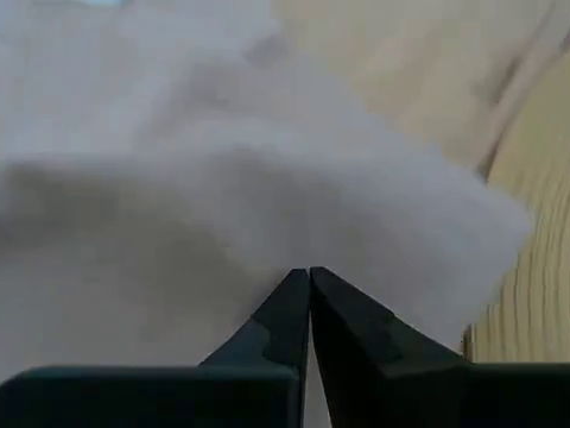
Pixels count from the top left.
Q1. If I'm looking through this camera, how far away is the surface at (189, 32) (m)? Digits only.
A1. 0.138

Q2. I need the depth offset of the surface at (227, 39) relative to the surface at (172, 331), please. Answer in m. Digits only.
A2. 0.026

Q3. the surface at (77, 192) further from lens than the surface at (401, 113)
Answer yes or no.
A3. no

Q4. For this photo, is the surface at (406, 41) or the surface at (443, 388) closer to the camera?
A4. surface at (443, 388)

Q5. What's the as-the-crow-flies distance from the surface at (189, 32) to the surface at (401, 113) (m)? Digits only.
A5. 0.084

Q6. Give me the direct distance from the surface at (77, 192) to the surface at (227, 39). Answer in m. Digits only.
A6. 0.075

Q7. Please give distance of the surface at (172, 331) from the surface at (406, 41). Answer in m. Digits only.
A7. 0.140

